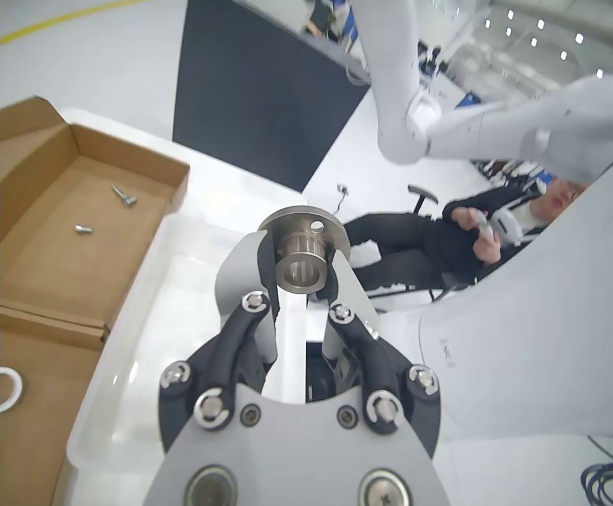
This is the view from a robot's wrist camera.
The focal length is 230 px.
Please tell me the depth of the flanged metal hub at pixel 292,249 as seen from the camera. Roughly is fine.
The depth of the flanged metal hub at pixel 292,249 is 121mm.

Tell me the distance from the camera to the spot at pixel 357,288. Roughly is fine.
In camera coordinates, the spot at pixel 357,288 has a depth of 107mm.

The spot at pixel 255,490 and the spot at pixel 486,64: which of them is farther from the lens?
Of the two, the spot at pixel 255,490 and the spot at pixel 486,64, the farther is the spot at pixel 486,64.

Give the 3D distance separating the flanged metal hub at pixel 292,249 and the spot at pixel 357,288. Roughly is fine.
The straight-line distance between the flanged metal hub at pixel 292,249 and the spot at pixel 357,288 is 39mm.

